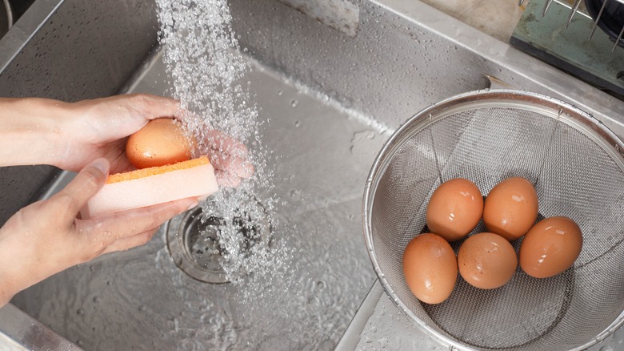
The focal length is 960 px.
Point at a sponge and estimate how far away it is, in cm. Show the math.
Location: (153, 187)
Edge pixels: (81, 211), (214, 172)
Span in pixels = √((214 - 81)² + (211 - 172)²) = 139 px
Physical span ≈ 11.4 cm
Depth = focal length × physical span / span in pixels = 960 × 11.4 / 139 = 78.7 cm
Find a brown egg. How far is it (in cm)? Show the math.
Location: (430, 268)
Edge pixels: (424, 234), (435, 303)
Span in pixels = √((435 - 424)² + (303 - 234)²) = 70 px
Physical span ≈ 5.4 cm
Depth = focal length × physical span / span in pixels = 960 × 5.4 / 70 = 74.1 cm
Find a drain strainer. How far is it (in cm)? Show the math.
Location: (206, 239)
Edge pixels: (170, 254), (268, 217)
Span in pixels = √((268 - 170)² + (254 - 217)²) = 105 px
Physical span ≈ 10.3 cm
Depth = focal length × physical span / span in pixels = 960 × 10.3 / 105 = 94.2 cm
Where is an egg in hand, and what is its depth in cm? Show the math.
Location: (158, 144)
Edge pixels: (126, 151), (187, 139)
Span in pixels = √((187 - 126)² + (151 - 139)²) = 62 px
Physical span ≈ 5.3 cm
Depth = focal length × physical span / span in pixels = 960 × 5.3 / 62 = 82.1 cm
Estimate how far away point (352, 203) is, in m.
0.95
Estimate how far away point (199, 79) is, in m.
0.96
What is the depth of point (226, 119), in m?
0.96
